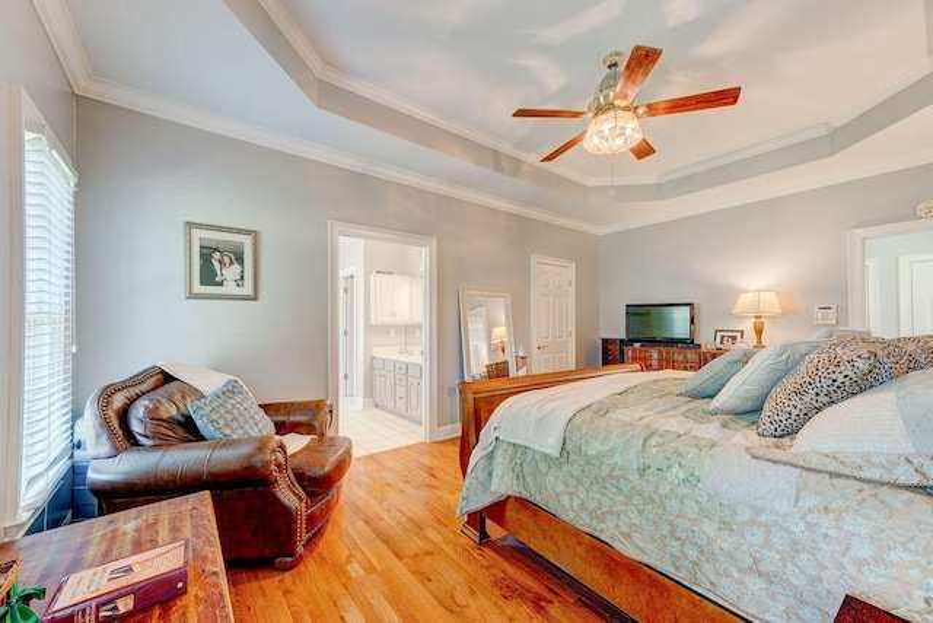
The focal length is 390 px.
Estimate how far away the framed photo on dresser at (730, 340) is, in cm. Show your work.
Endpoints: (713, 338), (744, 338)
Physical size ≈ 35.5 cm
Size in pixels = 744 − 713 = 31 px
Depth = focal length × physical size ÷ size in pixels = 390 × 35.5 ÷ 31 = 446.6 cm
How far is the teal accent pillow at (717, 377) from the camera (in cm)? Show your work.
Endpoints: (689, 397), (749, 348)
Physical size ≈ 38.9 cm
Size in pixels = √((749 − 689)² + (397 − 348)²) = 77 px
Depth = focal length × physical size ÷ size in pixels = 390 × 38.9 ÷ 77 = 197.0 cm
